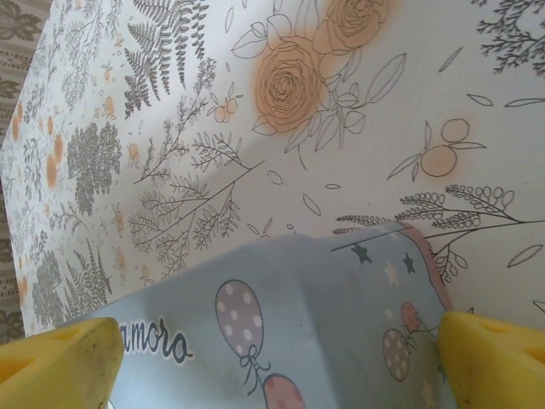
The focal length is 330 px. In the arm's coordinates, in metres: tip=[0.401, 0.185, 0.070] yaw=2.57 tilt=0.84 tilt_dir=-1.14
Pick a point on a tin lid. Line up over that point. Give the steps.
Tin lid: pixel (289, 314)
Where the gripper would land: (279, 331)
Error right in the image ≈ 0.022 m
Error up in the image ≈ 0.015 m
Image right, in the arm's axes = (cos(yaw), sin(yaw)) = (cos(2.57), sin(2.57)) = (-0.841, 0.541)
Image up, in the arm's axes = (-sin(yaw), cos(yaw)) = (-0.541, -0.841)
Move = error right · image right + error up · image up = 0.022 · (-0.841, 0.541) + 0.015 · (-0.541, -0.841) = (-0.027, -0.001) m
New position = tip + move = (0.401, 0.185) + (-0.027, -0.001) = (0.374, 0.184) m
Length of the move = √((-0.027)² + (-0.001)²) = 0.027 m
Lined up before moving (within 0.02 m)? 0.027 ≥ 0.02, so no
